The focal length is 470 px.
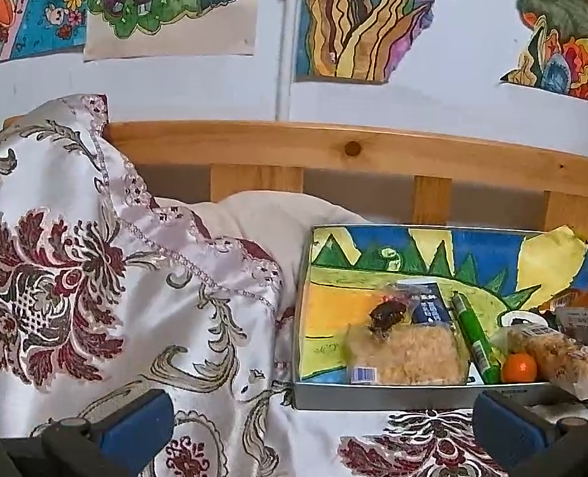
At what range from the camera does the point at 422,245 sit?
55.9 cm

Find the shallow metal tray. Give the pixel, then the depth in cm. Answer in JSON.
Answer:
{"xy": [384, 402], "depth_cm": 35.9}

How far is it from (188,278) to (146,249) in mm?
58

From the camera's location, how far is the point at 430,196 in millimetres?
584

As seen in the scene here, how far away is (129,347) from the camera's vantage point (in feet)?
1.187

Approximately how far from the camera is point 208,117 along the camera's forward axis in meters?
0.639

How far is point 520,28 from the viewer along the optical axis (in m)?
0.574

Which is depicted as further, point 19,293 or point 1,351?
point 19,293

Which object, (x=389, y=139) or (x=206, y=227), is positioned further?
(x=389, y=139)

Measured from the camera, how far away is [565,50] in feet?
1.886

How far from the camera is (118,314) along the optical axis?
1.277 ft

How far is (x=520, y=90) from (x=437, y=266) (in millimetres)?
302

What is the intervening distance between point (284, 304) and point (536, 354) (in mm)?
248

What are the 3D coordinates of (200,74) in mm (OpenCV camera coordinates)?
(-132, -231, 622)

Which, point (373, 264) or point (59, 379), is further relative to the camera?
point (373, 264)

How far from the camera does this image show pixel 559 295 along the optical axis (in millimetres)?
464

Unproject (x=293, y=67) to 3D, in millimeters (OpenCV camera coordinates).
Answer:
(-3, -234, 613)

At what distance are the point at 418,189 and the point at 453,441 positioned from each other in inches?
13.60
